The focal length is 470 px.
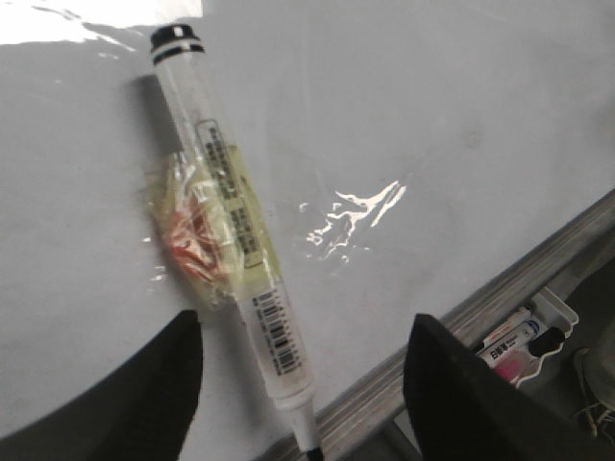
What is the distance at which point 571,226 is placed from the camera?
0.984 feet

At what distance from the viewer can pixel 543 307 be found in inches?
18.88

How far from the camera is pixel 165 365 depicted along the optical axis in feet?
0.280

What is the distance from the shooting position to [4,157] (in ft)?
0.402

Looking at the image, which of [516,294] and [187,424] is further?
[516,294]

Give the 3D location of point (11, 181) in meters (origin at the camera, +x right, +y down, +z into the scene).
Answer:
(-0.076, -0.008, 0.123)

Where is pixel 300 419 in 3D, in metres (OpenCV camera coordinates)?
(-0.002, 0.065, 0.149)

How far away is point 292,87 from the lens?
6.97 inches

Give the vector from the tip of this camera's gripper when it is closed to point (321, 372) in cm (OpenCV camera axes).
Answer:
(0.5, 2.5, 5.4)

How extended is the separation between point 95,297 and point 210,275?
32 mm

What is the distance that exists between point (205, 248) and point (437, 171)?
0.124 metres

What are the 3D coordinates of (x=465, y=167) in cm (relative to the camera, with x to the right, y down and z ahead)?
(7.8, -2.2, 23.6)

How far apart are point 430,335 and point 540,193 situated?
21.9cm

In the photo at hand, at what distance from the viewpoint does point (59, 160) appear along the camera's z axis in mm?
130

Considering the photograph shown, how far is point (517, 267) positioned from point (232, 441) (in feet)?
0.599

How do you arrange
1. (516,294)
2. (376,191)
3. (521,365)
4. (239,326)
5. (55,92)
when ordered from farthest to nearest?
(521,365)
(516,294)
(376,191)
(239,326)
(55,92)

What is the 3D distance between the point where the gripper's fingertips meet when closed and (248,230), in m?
0.041

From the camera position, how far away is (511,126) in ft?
0.869

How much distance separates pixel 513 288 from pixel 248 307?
6.66 inches

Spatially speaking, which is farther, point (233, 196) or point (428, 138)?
point (428, 138)

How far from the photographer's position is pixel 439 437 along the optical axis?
9.3 centimetres

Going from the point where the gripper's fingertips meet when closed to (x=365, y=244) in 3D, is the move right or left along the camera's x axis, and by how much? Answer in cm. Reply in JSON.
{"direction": "right", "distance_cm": 2.3}

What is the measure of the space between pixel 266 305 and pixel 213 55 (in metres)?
0.085

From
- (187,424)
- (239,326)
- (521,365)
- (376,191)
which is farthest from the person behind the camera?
(521,365)

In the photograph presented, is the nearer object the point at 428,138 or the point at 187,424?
the point at 187,424

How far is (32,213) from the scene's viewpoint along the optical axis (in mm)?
124

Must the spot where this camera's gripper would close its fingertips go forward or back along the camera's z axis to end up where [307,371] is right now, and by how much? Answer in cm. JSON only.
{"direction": "forward", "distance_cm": 3.2}
